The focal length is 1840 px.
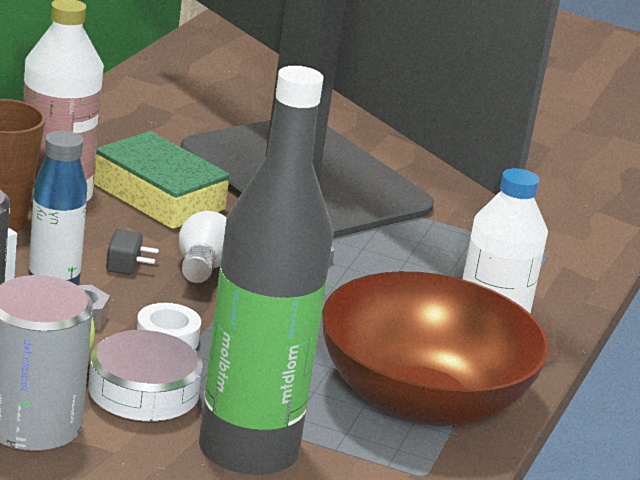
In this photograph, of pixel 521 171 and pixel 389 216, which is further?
pixel 389 216

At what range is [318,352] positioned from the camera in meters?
1.502

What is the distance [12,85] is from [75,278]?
68.1 cm

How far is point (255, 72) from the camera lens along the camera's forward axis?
200.2cm

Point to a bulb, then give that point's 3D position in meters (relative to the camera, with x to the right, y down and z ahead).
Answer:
(201, 245), at (-0.101, 0.005, 1.559)

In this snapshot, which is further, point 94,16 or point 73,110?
point 94,16

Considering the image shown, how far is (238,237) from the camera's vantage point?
126.2cm

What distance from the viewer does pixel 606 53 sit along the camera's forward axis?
7.205ft

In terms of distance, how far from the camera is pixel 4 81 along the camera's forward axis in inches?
84.14

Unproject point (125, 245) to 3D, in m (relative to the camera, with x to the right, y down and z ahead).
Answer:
(-0.166, 0.005, 1.567)

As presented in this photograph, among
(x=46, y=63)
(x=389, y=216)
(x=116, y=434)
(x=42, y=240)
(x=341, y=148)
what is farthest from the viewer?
(x=341, y=148)

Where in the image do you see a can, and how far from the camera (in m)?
(145,376), 1.371 m

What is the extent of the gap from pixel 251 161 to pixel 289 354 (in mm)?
510

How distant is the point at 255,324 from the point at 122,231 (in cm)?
33.9

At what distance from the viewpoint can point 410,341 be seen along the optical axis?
1511 mm

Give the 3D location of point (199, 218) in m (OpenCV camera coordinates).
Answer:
(-0.104, -0.018, 1.580)

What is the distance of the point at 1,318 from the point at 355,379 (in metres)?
0.277

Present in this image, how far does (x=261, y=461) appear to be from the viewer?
133.5 centimetres

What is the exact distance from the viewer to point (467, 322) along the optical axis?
1.513m
